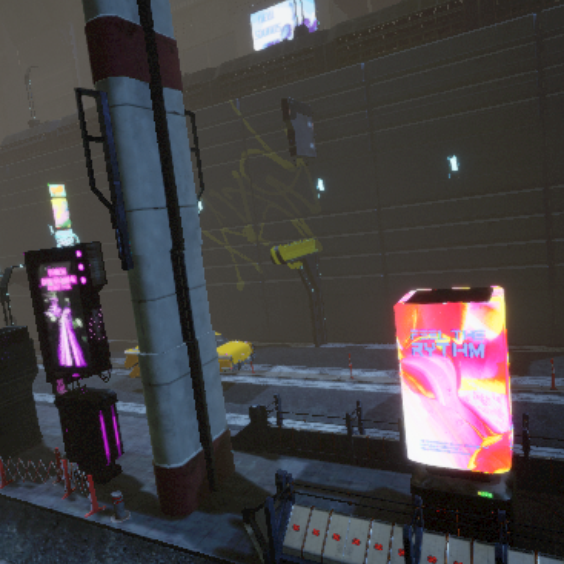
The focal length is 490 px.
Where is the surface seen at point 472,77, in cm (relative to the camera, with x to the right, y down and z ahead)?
(692, -758, 1919)

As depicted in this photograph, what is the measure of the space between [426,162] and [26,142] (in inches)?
991

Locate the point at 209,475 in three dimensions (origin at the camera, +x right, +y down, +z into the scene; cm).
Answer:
(-168, 437, 1095)

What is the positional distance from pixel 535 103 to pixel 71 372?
1787 centimetres

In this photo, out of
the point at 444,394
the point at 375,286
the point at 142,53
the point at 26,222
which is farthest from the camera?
the point at 26,222

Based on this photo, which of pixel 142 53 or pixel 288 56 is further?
pixel 288 56

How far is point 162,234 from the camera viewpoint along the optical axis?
32.6 ft

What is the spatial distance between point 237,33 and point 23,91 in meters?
26.2

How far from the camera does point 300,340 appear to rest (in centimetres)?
2446

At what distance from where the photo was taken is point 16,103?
1988 inches

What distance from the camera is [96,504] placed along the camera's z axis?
35.3 ft

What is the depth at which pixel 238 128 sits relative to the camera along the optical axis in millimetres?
23469

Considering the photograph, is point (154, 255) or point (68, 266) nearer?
point (154, 255)

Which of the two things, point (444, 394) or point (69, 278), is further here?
point (444, 394)

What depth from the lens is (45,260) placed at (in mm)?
11732

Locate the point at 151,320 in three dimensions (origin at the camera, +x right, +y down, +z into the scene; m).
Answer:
(-2.70, 0.78, 9.76)

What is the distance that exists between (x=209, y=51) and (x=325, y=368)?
103 feet

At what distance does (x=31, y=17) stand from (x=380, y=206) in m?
41.8

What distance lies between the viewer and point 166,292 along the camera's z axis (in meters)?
10.1

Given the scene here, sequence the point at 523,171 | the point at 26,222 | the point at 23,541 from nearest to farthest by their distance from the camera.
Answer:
1. the point at 23,541
2. the point at 523,171
3. the point at 26,222

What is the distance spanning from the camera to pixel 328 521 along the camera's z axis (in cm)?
884

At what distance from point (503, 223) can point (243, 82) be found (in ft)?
43.2

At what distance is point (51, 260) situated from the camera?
11645 millimetres
